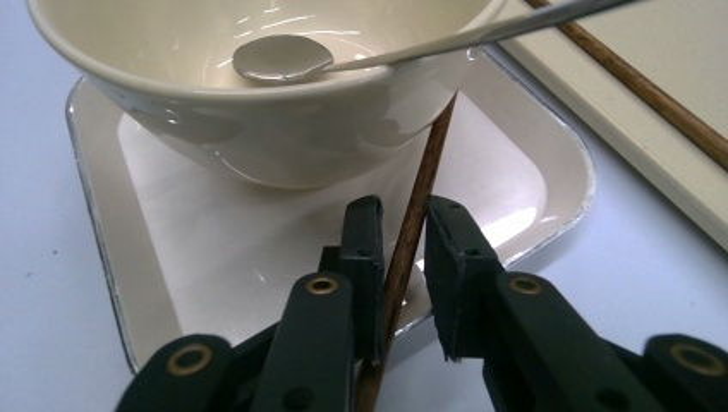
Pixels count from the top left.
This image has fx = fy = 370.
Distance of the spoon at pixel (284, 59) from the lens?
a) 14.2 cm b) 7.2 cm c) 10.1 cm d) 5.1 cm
a)
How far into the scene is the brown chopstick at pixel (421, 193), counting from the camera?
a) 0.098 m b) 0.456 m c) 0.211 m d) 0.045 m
a)
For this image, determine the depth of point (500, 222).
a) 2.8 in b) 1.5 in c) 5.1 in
c)
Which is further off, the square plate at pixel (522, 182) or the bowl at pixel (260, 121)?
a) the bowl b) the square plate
b)
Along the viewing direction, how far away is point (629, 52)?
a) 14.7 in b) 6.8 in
b)
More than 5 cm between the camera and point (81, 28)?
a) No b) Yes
b)
